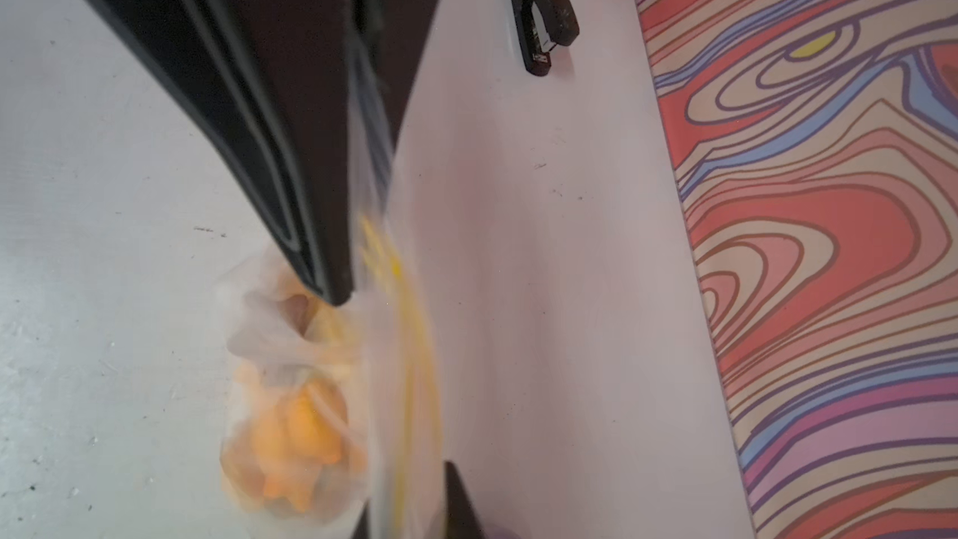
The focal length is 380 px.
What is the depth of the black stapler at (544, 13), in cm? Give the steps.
Physical size ≈ 5.5 cm
Endpoints: (515, 20), (572, 7)
Size in pixels = √((572 − 515)² + (20 − 7)²) = 58 px
Depth = focal length × physical size ÷ size in pixels = 380 × 5.5 ÷ 58 = 36.0 cm
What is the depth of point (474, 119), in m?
0.334
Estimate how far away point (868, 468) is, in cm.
34.5
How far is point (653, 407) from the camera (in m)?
0.359
